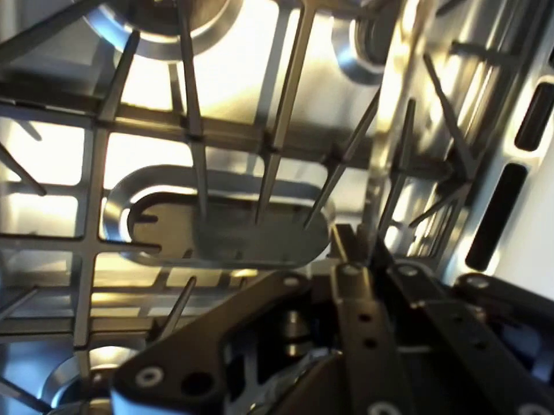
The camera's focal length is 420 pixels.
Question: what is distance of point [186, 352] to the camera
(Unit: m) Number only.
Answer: 0.091

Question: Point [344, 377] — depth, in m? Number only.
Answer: 0.079

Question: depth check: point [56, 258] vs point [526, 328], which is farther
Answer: point [56, 258]

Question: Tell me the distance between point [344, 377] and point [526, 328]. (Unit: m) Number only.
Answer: 0.057

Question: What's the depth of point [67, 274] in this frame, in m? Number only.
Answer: 0.425

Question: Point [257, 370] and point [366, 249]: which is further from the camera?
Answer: point [366, 249]

